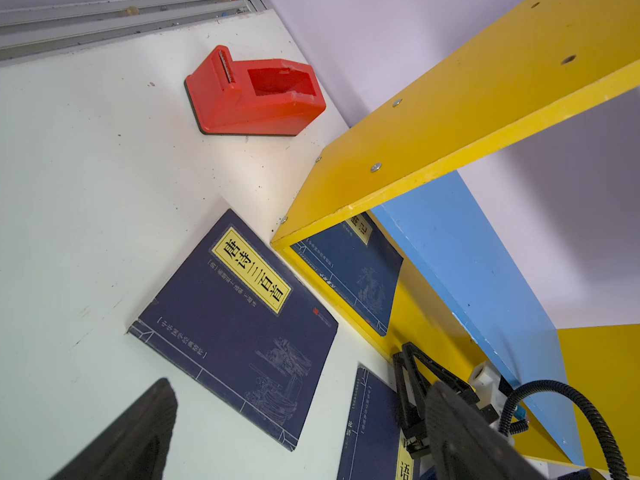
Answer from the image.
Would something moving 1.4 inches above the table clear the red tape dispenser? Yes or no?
No.

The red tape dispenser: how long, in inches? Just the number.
6.4

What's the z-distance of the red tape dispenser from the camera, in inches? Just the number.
11.3

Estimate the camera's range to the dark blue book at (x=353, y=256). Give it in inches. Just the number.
15.7

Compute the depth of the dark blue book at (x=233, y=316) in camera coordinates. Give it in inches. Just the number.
11.1

